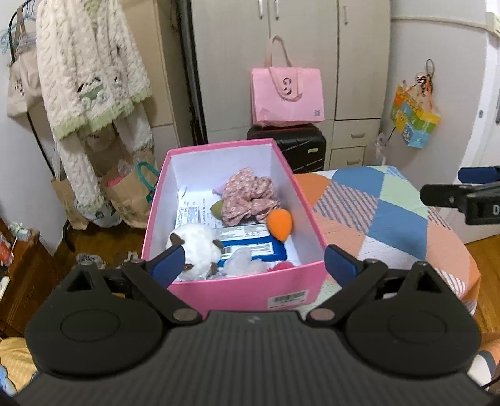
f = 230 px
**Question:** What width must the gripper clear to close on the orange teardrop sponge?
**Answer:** My estimate is 45 millimeters.

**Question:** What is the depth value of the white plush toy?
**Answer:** Approximately 280 millimeters.

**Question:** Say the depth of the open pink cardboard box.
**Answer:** Roughly 220 millimeters.

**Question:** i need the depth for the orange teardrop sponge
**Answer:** The camera is 349 millimeters from the orange teardrop sponge.

